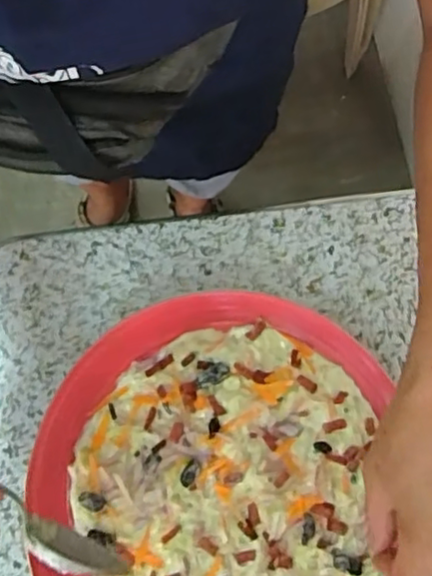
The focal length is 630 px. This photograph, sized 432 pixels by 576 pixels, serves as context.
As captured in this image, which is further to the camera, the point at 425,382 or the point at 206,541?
the point at 206,541

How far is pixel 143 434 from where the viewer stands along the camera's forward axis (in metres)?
0.454

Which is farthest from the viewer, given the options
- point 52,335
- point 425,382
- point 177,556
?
point 52,335

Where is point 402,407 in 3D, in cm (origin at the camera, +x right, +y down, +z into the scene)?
(9.6, 6.0, 34.4)

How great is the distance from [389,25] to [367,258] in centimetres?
93.3

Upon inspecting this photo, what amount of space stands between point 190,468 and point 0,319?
182 millimetres

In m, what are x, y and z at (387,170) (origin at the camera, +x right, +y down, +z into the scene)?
(0.326, -0.226, 1.185)

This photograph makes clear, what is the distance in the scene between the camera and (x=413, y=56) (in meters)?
1.221

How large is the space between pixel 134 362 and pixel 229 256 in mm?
109

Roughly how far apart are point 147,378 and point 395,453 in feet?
0.603

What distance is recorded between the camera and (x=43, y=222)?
1.209 metres

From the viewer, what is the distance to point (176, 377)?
0.457 meters

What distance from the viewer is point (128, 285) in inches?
19.50

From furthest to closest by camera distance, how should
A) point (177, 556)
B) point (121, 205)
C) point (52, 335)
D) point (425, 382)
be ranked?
point (121, 205)
point (52, 335)
point (177, 556)
point (425, 382)

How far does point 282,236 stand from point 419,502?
0.220m

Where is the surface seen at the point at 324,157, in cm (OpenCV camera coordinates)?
(20.3, -24.5, 115.4)

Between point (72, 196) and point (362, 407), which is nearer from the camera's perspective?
point (362, 407)

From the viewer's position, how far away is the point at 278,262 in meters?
0.497

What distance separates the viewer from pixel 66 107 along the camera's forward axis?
37.2 cm

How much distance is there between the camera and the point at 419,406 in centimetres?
33.8

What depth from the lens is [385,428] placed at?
35.4 centimetres

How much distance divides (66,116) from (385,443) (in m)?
0.262

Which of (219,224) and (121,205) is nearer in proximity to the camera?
(219,224)
